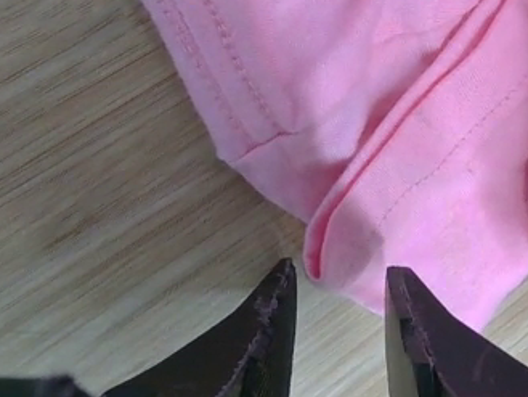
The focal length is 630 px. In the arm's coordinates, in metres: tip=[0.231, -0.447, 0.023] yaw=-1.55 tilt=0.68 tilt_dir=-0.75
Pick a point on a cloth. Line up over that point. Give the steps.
Cloth: pixel (493, 44)
Where the gripper would land: (343, 278)
Error right in the picture ≈ 0.034 m
Error up in the picture ≈ 0.052 m
Picture right, in the arm's axes = (cos(yaw), sin(yaw)) = (cos(-1.55), sin(-1.55)) = (0.021, -1.000)
Picture up, in the arm's axes = (-sin(yaw), cos(yaw)) = (1.000, 0.021)
Move = error right · picture right + error up · picture up = 0.034 · (0.021, -1.000) + 0.052 · (1.000, 0.021) = (0.053, -0.033) m
New position = tip + move = (0.231, -0.447) + (0.053, -0.033) = (0.284, -0.480) m
Length of the move = √(0.053² + (-0.033)²) = 0.062 m
Lined up to begin with (within 0.02 m)? 0.062 ≥ 0.02, so no
